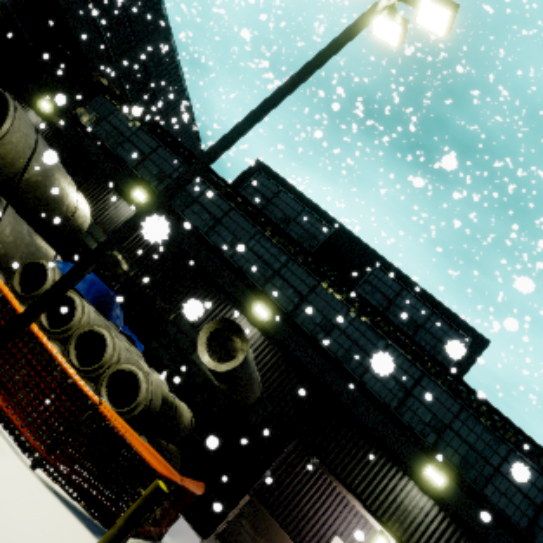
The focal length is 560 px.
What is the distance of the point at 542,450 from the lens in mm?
16108

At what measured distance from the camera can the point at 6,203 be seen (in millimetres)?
12465

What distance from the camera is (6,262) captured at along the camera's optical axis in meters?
13.3

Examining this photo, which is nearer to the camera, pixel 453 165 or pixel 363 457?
pixel 453 165

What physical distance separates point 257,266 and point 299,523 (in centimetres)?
735

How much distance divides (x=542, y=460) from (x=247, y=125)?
12409 millimetres

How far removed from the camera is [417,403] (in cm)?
1683

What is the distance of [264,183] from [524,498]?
43.4 feet

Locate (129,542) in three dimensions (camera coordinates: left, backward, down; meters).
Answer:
(2.39, -9.90, 4.26)

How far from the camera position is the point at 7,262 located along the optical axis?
13356 millimetres

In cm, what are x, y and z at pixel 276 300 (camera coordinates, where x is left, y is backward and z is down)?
(-8, -1793, 74)

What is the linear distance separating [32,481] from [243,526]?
35.9ft

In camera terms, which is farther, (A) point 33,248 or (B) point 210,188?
(B) point 210,188

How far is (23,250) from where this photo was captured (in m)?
13.7

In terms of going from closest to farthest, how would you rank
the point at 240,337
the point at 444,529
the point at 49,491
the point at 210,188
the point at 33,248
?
the point at 49,491 → the point at 240,337 → the point at 33,248 → the point at 444,529 → the point at 210,188

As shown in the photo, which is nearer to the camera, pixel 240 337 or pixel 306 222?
pixel 240 337

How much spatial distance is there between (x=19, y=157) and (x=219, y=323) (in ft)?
20.4

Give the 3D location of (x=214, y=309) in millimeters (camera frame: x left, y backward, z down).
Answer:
(1859, -17738, 1016)

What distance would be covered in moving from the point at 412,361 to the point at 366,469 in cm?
317

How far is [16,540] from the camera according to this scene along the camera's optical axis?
628 cm

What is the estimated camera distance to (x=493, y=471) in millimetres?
16248

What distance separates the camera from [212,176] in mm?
19310

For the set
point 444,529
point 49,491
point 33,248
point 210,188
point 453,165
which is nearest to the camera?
point 453,165
